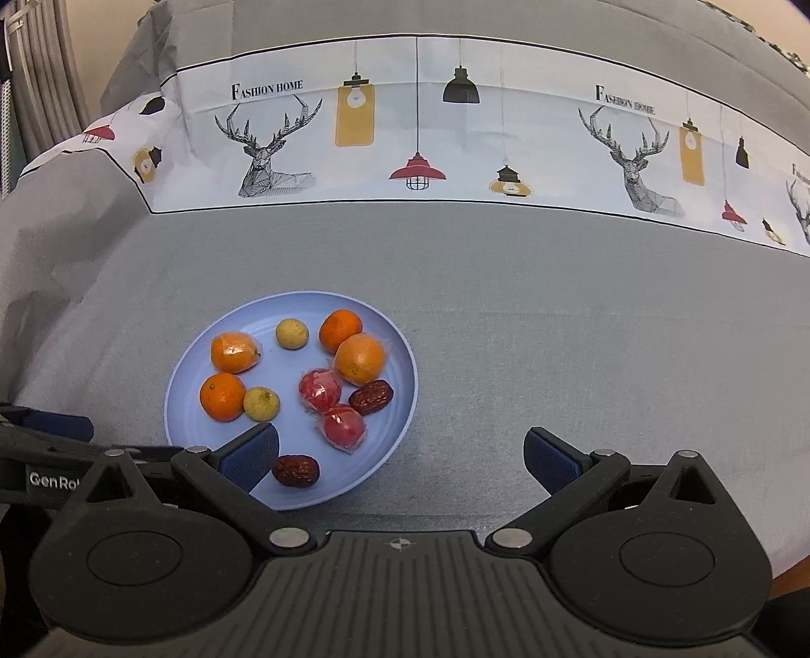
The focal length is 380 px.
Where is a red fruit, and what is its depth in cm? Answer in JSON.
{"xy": [319, 387], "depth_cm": 26.2}
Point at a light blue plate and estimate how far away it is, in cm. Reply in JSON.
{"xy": [279, 368], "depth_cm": 30.5}
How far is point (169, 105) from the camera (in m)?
0.502
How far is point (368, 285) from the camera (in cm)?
37.8
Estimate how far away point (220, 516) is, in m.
0.063
